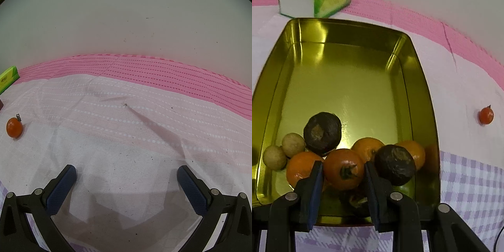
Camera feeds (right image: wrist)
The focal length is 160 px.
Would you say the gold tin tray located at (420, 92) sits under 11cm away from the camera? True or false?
false
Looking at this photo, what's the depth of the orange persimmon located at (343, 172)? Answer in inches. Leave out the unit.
4.0
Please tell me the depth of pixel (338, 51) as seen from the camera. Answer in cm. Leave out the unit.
21.8
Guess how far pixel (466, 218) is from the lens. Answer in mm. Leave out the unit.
186
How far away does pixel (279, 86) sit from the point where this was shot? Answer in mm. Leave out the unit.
167
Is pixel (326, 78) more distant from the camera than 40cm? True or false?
false
